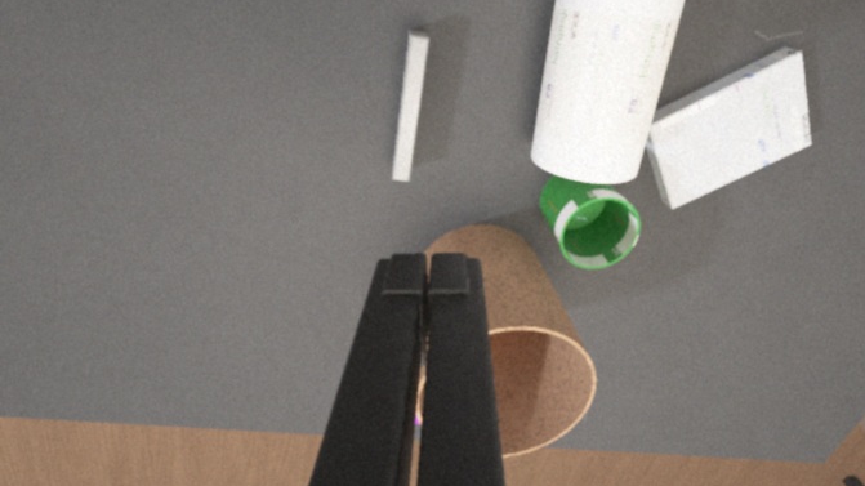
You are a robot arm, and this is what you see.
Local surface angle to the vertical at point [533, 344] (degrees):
2
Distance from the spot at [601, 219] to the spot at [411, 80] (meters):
0.12
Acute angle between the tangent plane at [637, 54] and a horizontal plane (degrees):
4
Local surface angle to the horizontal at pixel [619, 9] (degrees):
21
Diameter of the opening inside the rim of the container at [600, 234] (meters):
0.04
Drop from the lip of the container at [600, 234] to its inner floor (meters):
0.04
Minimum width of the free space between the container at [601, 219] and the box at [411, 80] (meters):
0.07
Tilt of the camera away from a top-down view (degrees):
31
